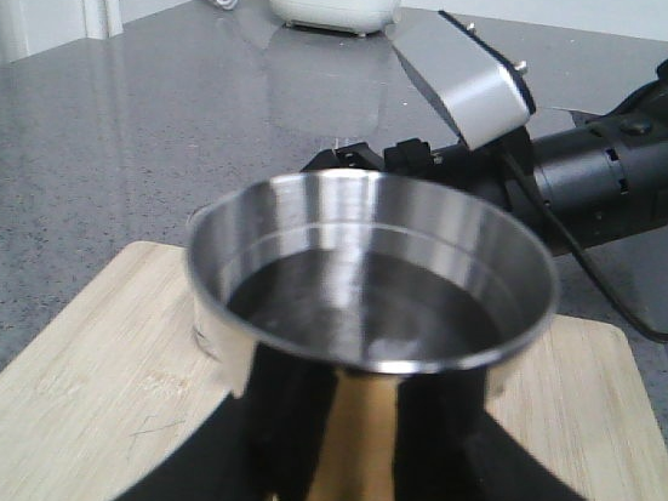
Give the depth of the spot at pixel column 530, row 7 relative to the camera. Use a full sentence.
The distance from the camera to the spot at pixel column 530, row 7 is 1.167 metres.
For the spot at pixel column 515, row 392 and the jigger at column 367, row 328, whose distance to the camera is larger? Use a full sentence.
Of the pair the spot at pixel column 515, row 392 and the jigger at column 367, row 328, the one farther out is the spot at pixel column 515, row 392.
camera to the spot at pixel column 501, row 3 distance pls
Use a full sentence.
Looking through the camera, the spot at pixel column 501, row 3 is about 1.174 metres away.
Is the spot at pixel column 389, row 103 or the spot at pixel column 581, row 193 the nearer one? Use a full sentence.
Between the spot at pixel column 389, row 103 and the spot at pixel column 581, row 193, the lens is nearest to the spot at pixel column 581, row 193.
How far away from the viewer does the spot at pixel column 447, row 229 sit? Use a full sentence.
The depth at the spot at pixel column 447, row 229 is 0.092 metres.
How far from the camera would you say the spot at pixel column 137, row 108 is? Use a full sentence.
The spot at pixel column 137, row 108 sits 0.587 metres from the camera.
